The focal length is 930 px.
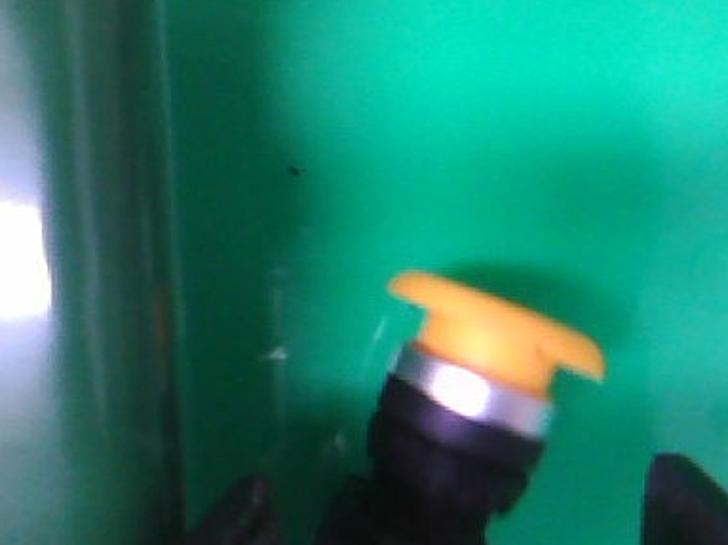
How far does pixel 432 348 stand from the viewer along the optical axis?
0.445ft

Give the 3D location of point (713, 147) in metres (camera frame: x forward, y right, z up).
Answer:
(0.171, 0.066, 0.024)

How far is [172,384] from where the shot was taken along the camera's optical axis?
0.129 metres

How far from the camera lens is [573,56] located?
0.171 meters

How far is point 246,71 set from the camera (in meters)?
0.169

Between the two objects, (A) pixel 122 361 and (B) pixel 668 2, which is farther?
(B) pixel 668 2

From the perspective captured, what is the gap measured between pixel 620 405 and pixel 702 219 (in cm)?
3.9

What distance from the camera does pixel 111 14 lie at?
0.396 ft

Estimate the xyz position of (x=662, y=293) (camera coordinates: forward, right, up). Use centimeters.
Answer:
(17.1, 5.6, -0.4)

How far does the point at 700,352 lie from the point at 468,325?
6.2 centimetres

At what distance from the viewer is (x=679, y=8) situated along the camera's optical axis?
0.563 ft

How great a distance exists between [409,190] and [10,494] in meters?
0.085

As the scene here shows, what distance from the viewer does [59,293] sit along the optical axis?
11.5cm

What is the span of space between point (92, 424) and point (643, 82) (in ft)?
0.376

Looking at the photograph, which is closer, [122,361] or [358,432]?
[122,361]

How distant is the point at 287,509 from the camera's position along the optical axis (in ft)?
0.544

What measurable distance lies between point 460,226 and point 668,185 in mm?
40

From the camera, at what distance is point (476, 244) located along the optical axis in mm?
170

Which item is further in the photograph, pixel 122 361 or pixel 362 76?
pixel 362 76

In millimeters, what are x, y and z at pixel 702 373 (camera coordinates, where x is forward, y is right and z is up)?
(171, 64, -19)

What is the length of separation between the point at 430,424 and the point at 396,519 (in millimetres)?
15
